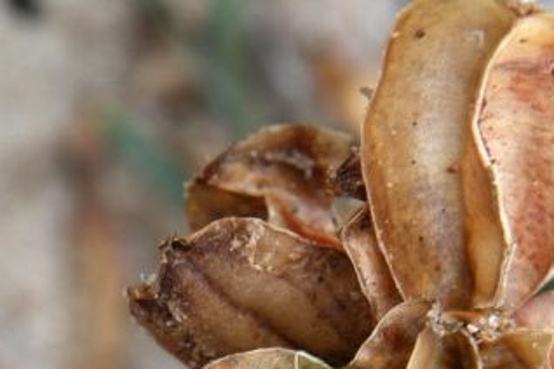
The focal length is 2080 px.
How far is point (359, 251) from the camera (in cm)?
18.6
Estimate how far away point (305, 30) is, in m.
0.44
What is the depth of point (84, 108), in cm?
41.9
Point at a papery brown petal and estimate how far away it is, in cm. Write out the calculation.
Location: (542, 148)
Edge pixels: (539, 288), (546, 13)
Apparent size = sqrt((546 - 539)^2 + (288 - 13)^2) = 275 px
Physical size: about 2.5 cm
Depth = focal length * physical size / apparent size = 2080 * 2.5 / 275 = 18.9 cm
